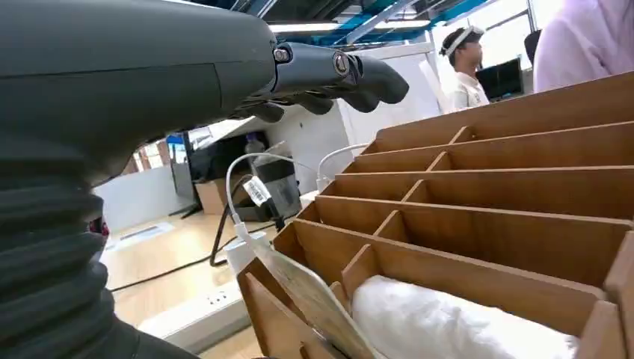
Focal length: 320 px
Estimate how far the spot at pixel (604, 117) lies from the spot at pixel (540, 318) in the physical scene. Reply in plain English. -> The distance of the spot at pixel (540, 318) from the spot at pixel (604, 117) is about 10.8cm.
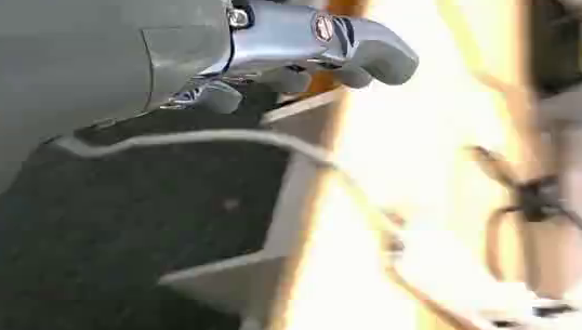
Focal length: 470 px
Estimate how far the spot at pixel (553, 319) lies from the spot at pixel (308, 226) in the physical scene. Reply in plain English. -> The distance of the spot at pixel (308, 226) from the spot at pixel (553, 319) is about 27.5cm.
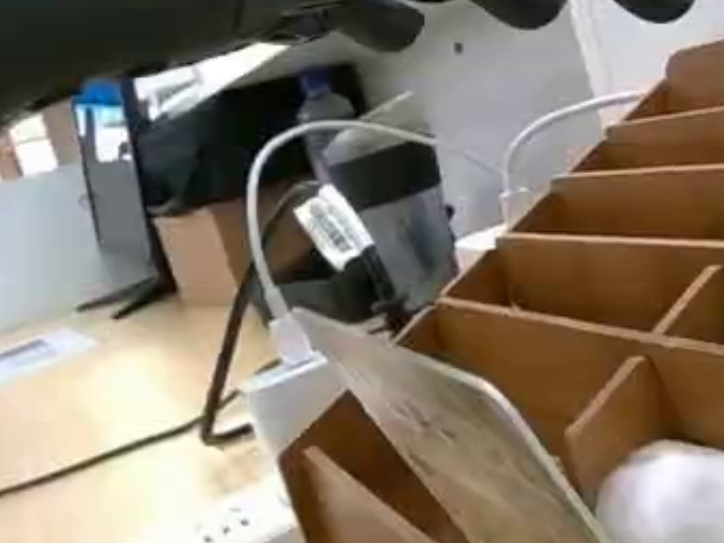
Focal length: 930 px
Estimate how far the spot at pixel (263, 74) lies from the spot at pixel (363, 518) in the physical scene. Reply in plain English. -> The distance of the spot at pixel (363, 518) from the spot at pixel (263, 74) is about 82.7cm.
